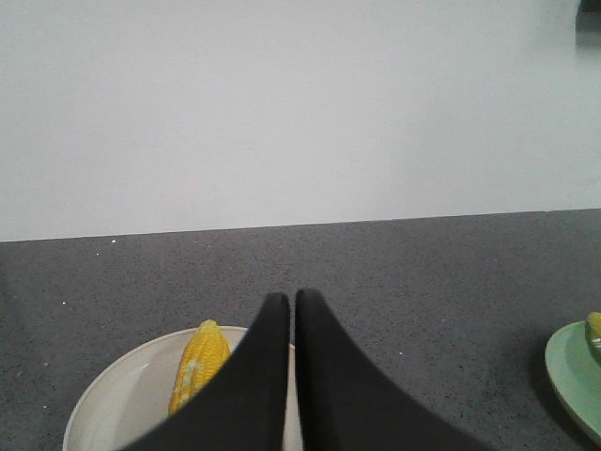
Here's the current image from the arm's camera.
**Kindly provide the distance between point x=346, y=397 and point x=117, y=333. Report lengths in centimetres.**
45 centimetres

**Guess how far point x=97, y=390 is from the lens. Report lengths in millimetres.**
369 millimetres

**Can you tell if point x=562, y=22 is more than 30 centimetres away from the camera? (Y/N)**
Y

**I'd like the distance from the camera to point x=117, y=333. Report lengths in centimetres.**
46 centimetres

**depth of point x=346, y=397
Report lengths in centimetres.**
7 centimetres

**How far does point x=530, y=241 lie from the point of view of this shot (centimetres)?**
68 centimetres

